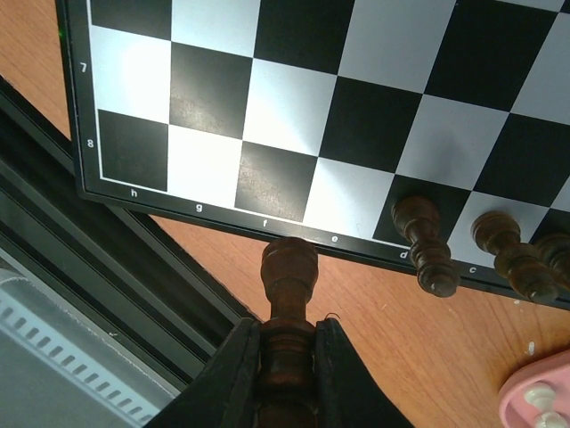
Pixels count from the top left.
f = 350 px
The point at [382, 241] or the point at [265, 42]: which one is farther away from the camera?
The point at [382, 241], I'd say.
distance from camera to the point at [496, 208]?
Depth: 0.141 m.
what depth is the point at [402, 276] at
It's 0.181 m away.
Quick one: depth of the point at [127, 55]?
Roughly 0.134 m from the viewpoint.
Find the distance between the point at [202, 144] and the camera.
That's 0.146 m.
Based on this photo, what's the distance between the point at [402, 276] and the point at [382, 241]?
About 0.038 m.
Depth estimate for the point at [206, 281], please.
I'd say 0.231 m.
